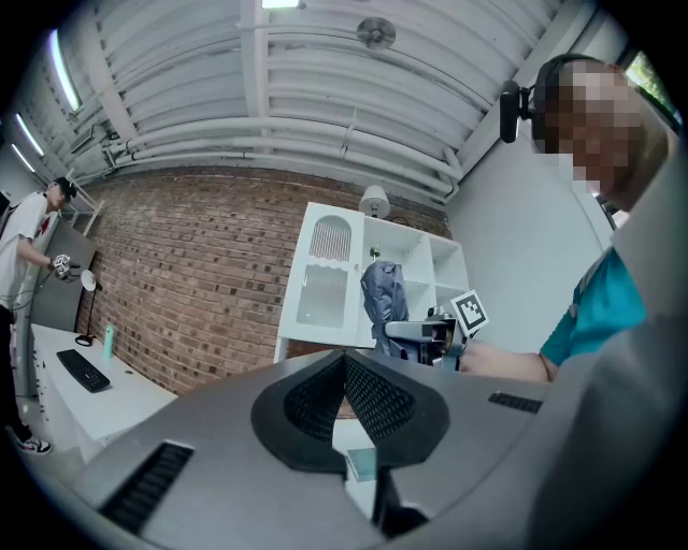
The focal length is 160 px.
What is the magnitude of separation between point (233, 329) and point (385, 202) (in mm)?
1213

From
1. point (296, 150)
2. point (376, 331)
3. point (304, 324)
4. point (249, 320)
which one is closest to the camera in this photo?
point (376, 331)

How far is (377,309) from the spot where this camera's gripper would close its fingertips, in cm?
17.9

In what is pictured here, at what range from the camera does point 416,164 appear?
1195 mm

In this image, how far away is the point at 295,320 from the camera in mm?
590

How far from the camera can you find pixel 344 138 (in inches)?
36.48

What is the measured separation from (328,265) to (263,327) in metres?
0.531

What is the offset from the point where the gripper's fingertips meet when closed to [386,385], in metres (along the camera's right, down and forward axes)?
(0.013, -0.002, -0.044)

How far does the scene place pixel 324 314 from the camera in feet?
2.052

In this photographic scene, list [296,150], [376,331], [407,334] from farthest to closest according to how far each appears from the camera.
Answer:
[296,150], [376,331], [407,334]

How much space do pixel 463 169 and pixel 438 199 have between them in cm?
39.4

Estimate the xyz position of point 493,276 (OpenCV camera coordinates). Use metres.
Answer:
(1.118, 0.006, 0.941)

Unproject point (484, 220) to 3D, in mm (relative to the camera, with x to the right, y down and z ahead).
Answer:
(1175, -457, 1053)

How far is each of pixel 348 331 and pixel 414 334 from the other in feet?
1.241

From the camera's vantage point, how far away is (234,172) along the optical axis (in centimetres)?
115.1

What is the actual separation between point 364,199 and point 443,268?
0.737m

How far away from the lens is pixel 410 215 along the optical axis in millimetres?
1361

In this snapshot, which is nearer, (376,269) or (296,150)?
(376,269)

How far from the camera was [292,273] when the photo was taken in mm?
644

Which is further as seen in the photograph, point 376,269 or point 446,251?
point 446,251

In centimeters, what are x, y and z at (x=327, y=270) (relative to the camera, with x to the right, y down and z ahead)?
(-6.3, -2.4, 68.4)

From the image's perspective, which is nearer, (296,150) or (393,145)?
(393,145)

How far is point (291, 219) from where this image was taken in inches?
43.22

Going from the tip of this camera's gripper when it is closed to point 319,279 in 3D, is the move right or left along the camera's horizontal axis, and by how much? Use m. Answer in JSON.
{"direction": "left", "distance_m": 0.101}

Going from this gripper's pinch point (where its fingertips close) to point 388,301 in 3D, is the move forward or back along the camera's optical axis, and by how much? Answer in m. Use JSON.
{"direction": "forward", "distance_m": 0.160}

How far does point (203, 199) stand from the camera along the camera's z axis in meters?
1.009

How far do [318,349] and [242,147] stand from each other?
1672 mm
